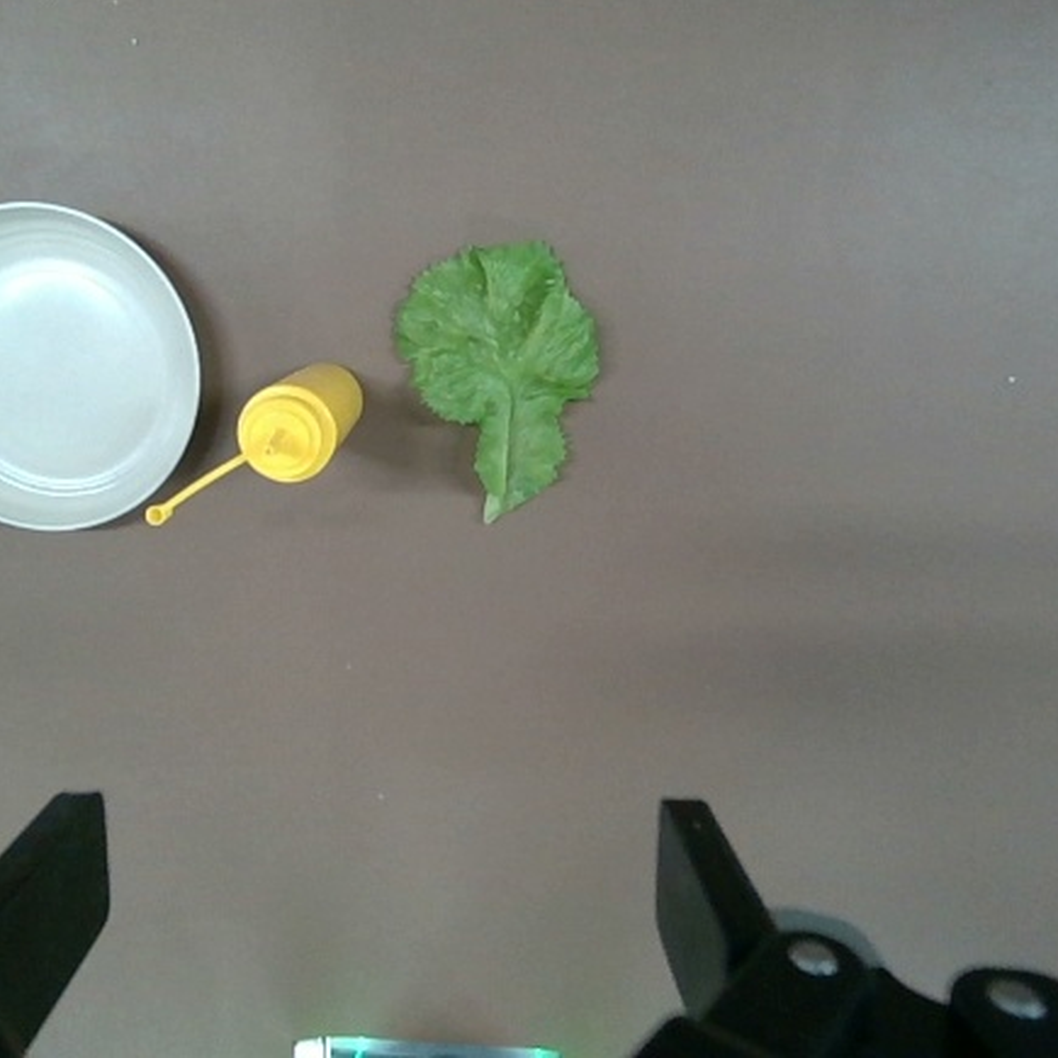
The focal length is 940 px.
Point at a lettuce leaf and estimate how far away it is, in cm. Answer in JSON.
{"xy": [492, 334], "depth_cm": 56.3}
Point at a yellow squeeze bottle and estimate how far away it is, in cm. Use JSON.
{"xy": [293, 424], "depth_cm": 43.6}
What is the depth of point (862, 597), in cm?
60.2
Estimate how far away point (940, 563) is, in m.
0.596
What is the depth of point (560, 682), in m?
0.621
